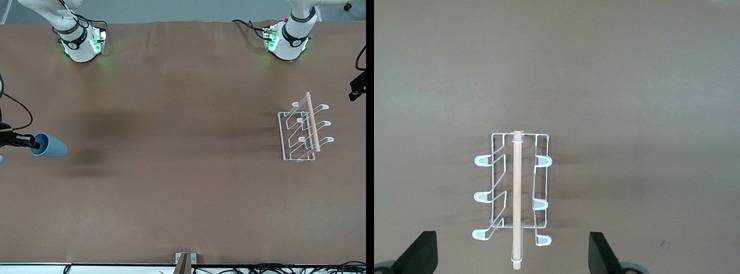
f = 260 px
How far past the fingertips, in the pointing direction, is the cup holder located at (540, 204)?
Approximately 29.7 cm
Which side would I find the cup holder located at (540, 204) on relative to my fingers, left or right?
Right
